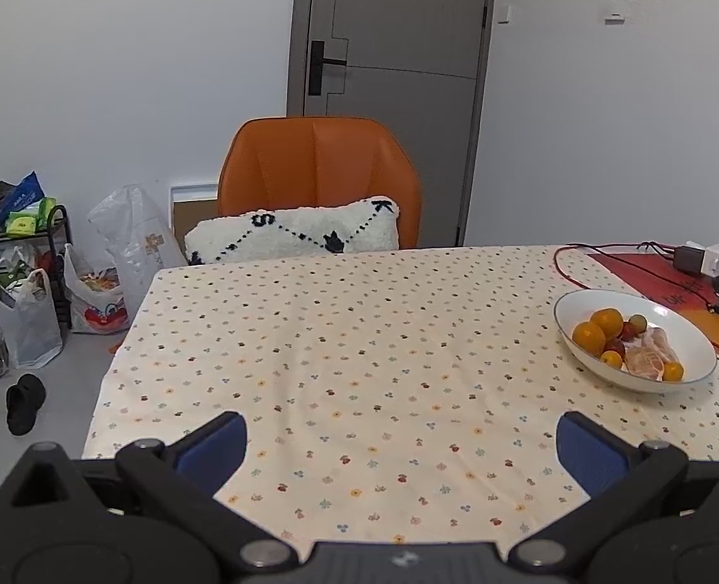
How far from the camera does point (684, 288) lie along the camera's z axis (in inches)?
26.55

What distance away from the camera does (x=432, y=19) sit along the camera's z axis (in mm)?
1797

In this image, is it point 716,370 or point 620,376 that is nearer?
point 620,376

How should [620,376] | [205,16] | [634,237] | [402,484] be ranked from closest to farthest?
1. [402,484]
2. [620,376]
3. [634,237]
4. [205,16]

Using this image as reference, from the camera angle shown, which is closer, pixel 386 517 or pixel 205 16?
pixel 386 517

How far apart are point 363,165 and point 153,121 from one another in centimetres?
114.1

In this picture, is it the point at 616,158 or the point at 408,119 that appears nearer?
the point at 616,158

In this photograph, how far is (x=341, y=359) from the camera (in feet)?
1.535

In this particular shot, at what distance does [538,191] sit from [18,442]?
6.785ft

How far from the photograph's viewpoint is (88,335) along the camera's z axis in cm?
175.9

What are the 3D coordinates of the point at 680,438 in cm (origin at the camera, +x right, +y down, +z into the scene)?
(30.1, 13.9, 35.3)

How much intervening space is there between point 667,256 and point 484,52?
1520mm

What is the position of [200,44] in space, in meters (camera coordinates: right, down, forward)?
(-0.662, -0.996, 1.641)

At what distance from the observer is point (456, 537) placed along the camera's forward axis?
273mm

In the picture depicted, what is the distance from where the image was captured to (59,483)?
0.235 feet

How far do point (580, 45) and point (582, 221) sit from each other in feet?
2.036

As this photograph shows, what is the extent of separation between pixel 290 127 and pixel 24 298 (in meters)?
1.207

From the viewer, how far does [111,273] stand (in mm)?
1822

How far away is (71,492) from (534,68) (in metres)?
1.909

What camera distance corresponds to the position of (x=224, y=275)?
0.633 m

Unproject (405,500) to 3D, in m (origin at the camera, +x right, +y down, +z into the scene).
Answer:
(0.030, 0.148, 0.309)

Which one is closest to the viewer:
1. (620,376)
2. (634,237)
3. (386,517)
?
(386,517)

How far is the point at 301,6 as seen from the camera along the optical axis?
1654 mm
